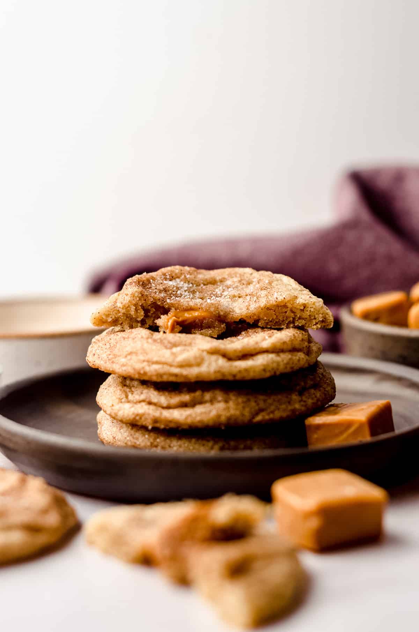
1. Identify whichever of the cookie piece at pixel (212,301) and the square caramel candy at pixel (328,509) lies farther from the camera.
The more distant is the cookie piece.
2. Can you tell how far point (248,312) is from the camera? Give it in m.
Roughly 0.336 meters.
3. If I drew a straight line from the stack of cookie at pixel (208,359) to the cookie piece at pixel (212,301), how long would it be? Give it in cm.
Approximately 4.0 centimeters.
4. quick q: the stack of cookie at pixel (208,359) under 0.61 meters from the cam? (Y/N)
Y.
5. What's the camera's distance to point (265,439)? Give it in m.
It's about 0.316 meters away.
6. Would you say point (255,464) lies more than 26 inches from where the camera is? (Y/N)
N.
